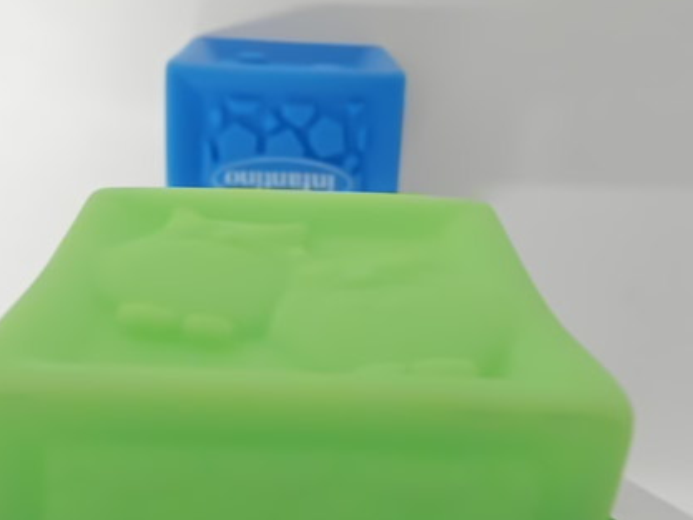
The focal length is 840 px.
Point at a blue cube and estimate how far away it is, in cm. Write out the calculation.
Pixel: (265, 115)
Edges: (167, 110), (401, 122)
Apparent size = √((401 - 167)² + (122 - 110)²) = 234 px
Physical size ≈ 5.3 cm
Distance = focal length × physical size / apparent size = 840 × 5.3 / 234 = 19.0 cm
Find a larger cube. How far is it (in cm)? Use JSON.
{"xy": [246, 392], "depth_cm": 7.0}
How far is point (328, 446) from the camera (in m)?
0.071
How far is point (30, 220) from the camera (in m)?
0.251
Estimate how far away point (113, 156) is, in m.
0.246
